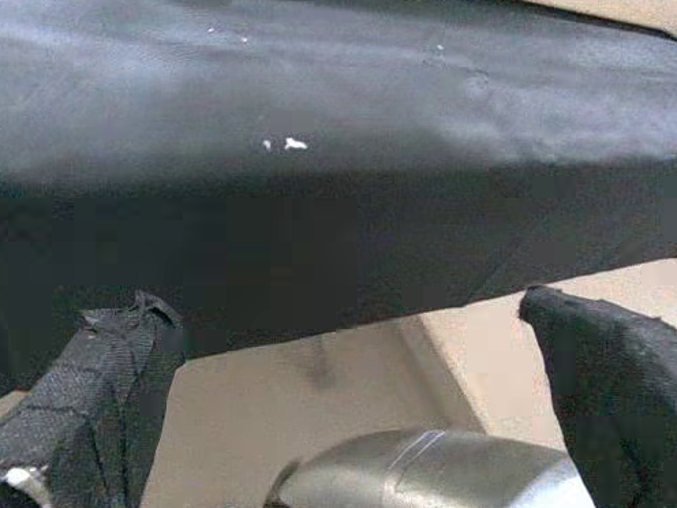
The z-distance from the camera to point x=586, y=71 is 36.2 centimeters.
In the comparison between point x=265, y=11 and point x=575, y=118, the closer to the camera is point x=265, y=11.
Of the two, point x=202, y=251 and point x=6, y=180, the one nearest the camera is point x=6, y=180.
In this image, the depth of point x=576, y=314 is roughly 9.2 centimeters.
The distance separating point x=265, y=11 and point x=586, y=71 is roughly 22.3 centimeters.
